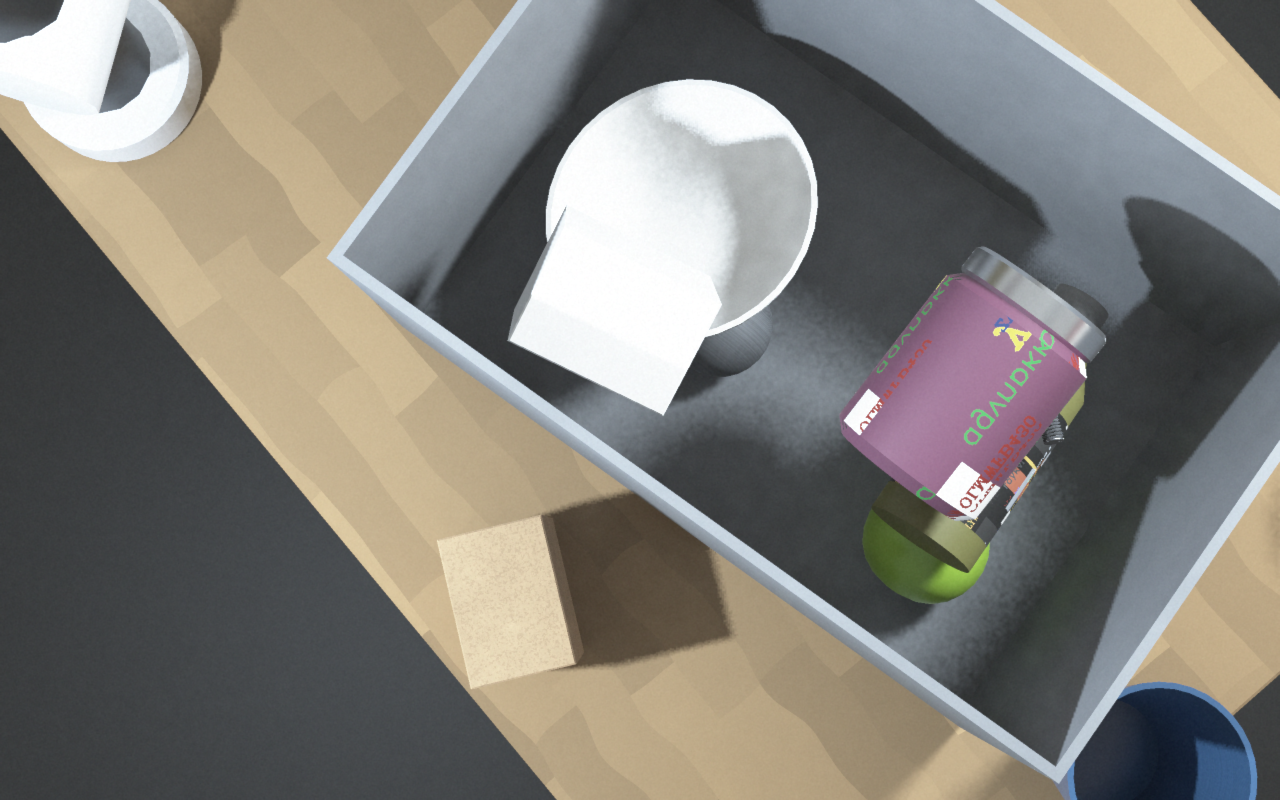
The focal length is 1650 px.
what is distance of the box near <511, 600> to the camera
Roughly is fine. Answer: Around 82 centimeters.
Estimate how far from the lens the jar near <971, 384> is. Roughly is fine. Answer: Close to 71 centimeters.
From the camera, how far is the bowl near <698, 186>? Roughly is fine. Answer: About 89 centimeters from the camera.
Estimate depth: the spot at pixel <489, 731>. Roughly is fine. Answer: That's 167 centimeters.
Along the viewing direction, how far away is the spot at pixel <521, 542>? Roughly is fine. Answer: Estimated at 82 centimeters.
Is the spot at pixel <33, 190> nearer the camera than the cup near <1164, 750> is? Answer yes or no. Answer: no
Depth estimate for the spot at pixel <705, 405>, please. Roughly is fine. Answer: Roughly 92 centimeters from the viewpoint.
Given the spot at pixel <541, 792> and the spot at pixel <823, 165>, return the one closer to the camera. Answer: That's the spot at pixel <823, 165>.
